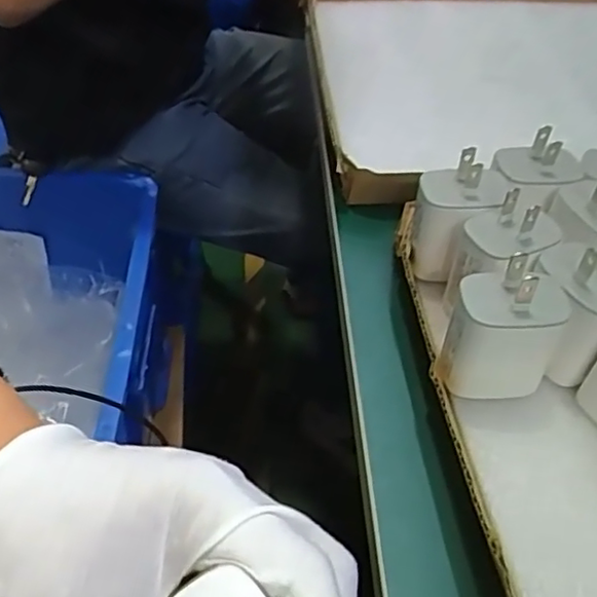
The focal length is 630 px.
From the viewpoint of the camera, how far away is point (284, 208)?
72.0 cm

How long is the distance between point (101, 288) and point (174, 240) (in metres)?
0.361

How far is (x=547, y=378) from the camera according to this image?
0.885ft

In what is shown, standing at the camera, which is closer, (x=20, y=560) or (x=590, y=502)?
(x=20, y=560)

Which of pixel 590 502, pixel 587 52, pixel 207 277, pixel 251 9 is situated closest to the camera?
pixel 590 502

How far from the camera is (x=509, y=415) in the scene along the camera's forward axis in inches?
10.18

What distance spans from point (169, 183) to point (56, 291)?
9.11 inches

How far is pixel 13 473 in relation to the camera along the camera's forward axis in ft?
0.612

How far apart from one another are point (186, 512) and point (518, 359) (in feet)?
0.483

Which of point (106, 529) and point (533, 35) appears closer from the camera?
point (106, 529)

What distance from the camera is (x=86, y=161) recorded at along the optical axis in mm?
759

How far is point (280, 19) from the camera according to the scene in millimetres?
1262

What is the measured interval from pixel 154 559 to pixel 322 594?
4.7 centimetres

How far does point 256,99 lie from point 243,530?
925 mm

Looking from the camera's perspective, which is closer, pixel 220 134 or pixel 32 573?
pixel 32 573

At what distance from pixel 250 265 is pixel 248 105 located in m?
0.441

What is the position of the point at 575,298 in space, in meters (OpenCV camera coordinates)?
(0.107, 0.000, 0.244)

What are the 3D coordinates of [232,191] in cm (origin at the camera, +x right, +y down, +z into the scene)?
(-7.5, -12.2, 72.8)

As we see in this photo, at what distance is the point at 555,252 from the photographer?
0.260 metres

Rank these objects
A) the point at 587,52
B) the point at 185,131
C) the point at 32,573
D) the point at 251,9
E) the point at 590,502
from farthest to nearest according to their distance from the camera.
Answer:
the point at 251,9, the point at 185,131, the point at 587,52, the point at 590,502, the point at 32,573

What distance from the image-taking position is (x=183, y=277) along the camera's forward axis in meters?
1.415

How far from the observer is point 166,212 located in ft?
2.495

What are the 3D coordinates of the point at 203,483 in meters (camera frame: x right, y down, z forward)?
(-0.028, 0.054, 0.183)
